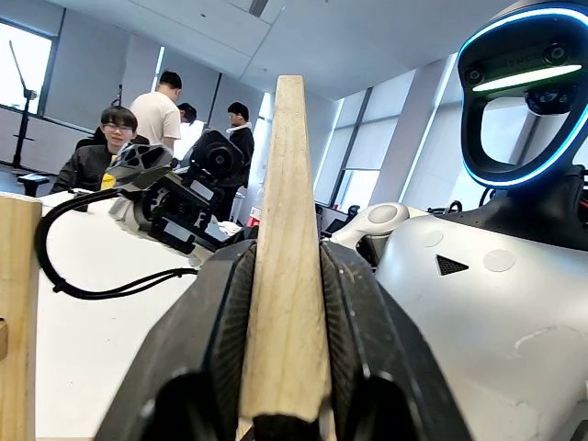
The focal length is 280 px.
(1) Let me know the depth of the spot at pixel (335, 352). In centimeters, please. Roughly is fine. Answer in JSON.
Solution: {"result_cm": 7}
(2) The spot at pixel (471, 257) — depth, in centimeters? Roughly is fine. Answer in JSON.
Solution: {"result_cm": 22}
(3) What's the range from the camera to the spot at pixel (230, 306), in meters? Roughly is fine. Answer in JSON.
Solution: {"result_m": 0.07}
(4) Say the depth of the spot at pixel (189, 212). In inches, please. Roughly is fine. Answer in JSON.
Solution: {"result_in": 11}
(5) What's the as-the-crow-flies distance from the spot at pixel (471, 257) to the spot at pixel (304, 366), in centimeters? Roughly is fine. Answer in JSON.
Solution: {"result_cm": 21}
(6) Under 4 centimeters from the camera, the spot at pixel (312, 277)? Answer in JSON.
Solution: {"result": false}
